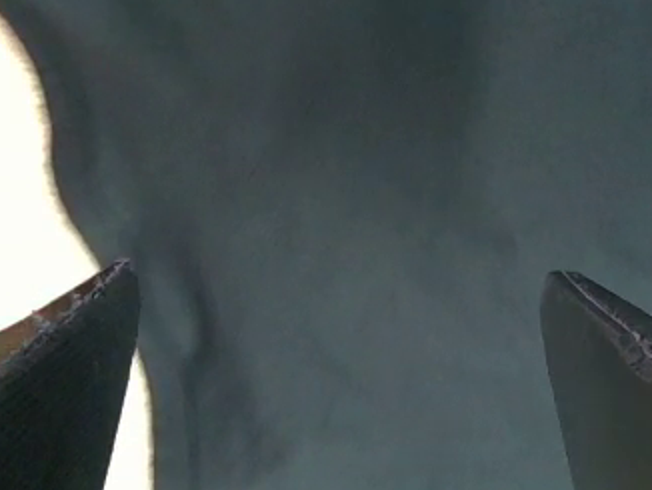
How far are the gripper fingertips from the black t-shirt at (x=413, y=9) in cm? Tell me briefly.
Distance from the fingertips to the black t-shirt: 7.0 centimeters.
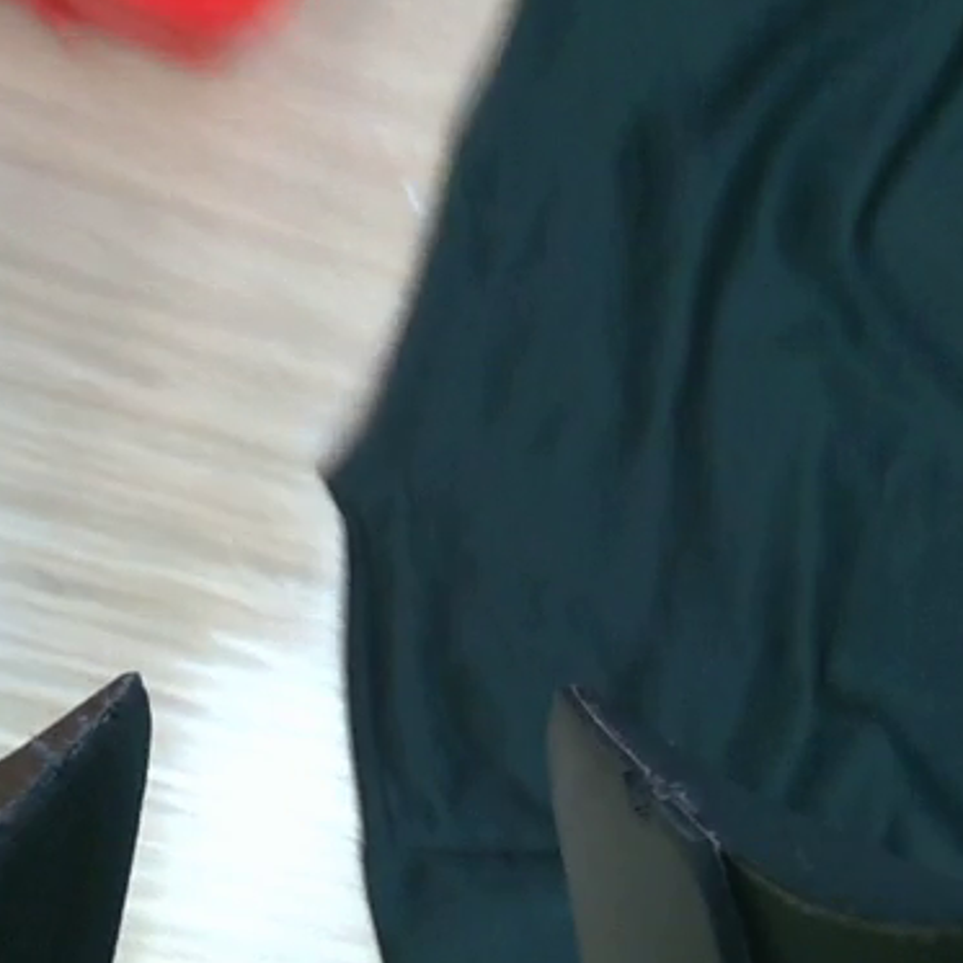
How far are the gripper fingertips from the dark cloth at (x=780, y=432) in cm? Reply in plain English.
Distance from the fingertips to the dark cloth at (x=780, y=432): 24.4 centimeters.
